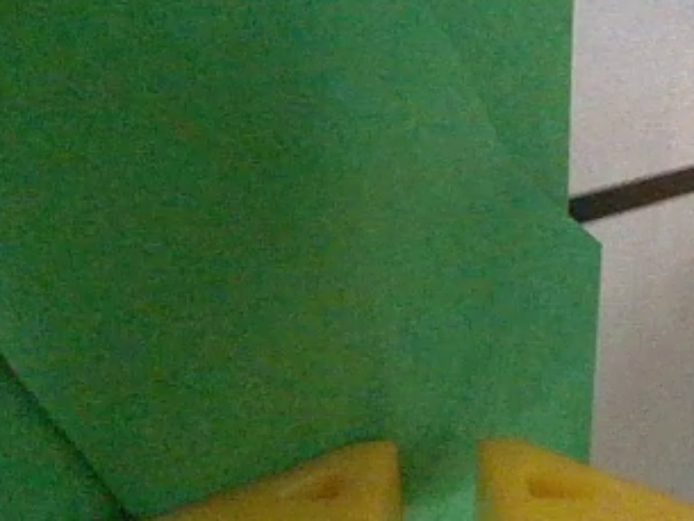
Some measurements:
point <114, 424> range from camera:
73 millimeters.
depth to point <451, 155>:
84 millimeters.
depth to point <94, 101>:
64 millimeters.
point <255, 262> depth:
76 millimeters.
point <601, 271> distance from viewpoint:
110 millimeters.
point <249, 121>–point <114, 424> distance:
26 millimeters.
